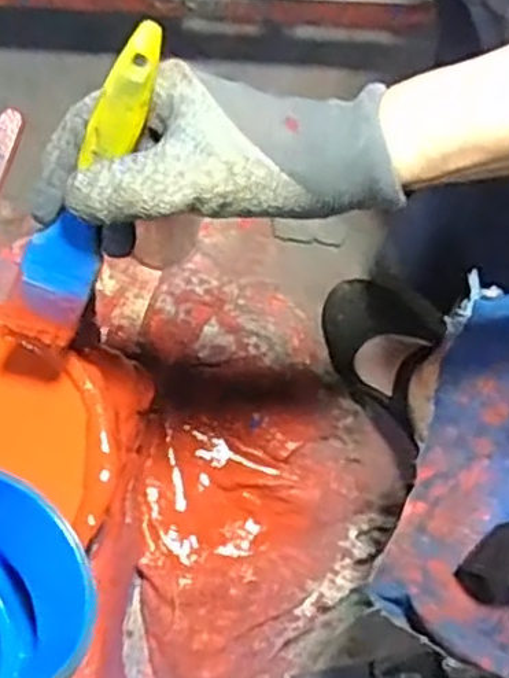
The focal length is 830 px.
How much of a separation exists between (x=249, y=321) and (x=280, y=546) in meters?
0.197

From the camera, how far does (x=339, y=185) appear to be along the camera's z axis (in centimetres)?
35.3

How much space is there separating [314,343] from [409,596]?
339 millimetres

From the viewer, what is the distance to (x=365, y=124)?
350mm

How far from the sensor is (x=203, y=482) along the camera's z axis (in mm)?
678

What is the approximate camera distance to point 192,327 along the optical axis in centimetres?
72.1

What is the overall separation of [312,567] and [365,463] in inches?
4.47

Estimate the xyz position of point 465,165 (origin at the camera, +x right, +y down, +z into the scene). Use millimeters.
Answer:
(85, -71, 359)

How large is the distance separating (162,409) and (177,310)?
0.089 m

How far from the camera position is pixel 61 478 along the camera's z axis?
45.5cm

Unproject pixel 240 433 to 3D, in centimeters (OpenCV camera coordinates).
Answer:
(-1.3, 7.9, 69.1)

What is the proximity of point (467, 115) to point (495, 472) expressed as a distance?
205mm

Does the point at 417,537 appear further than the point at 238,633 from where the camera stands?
No

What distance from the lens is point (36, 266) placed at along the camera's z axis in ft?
1.271

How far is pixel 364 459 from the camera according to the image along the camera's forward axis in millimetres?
718

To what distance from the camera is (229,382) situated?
2.331 ft

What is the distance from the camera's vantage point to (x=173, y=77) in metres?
0.349

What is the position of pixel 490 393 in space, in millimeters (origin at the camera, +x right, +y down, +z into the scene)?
(125, 30, 465)

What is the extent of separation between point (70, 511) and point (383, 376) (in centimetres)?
31.4
